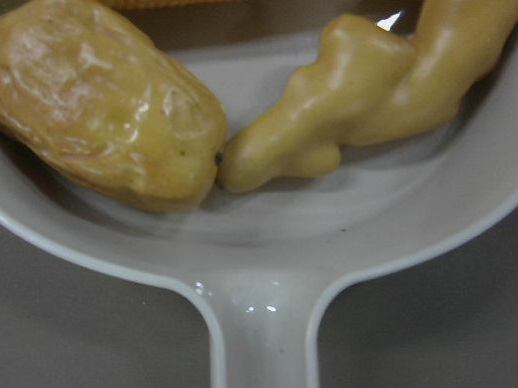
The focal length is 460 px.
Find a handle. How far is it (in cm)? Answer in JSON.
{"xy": [262, 319], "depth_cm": 14.8}
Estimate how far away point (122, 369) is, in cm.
19.9
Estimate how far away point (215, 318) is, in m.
0.143
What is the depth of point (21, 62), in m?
0.160
